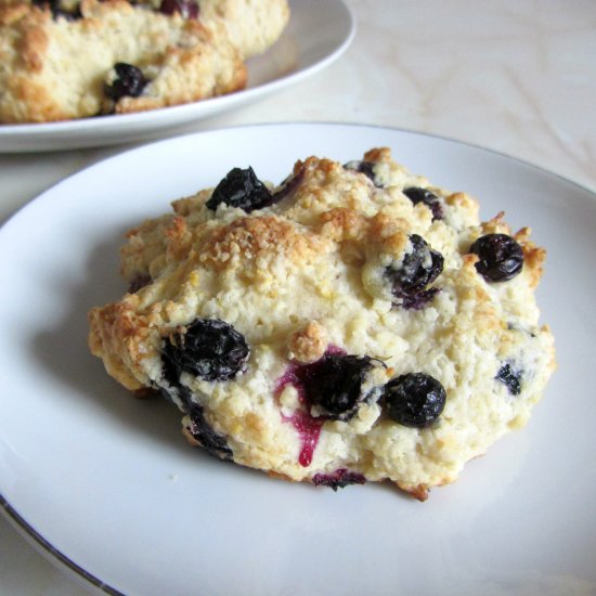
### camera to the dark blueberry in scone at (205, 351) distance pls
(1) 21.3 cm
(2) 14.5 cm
1

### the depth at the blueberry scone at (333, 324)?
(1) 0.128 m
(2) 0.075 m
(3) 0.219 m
3

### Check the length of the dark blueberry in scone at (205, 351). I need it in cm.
1.5 cm

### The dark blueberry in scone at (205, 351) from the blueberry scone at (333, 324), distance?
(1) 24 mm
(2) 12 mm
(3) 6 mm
1

